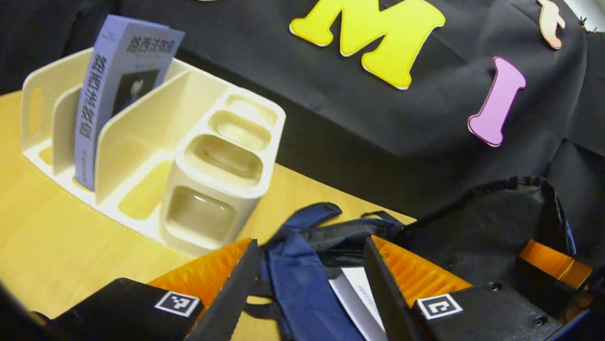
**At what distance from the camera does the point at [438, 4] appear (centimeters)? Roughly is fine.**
That's 45 centimeters.

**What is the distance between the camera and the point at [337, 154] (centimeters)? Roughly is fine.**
Maybe 63 centimeters.

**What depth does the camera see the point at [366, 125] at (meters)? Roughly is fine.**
0.59 meters.

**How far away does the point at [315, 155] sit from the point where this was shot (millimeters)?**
It's about 634 millimeters away.

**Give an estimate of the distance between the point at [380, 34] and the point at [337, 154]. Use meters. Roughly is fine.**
Somewhere around 0.38 meters.

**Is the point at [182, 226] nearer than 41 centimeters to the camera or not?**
yes

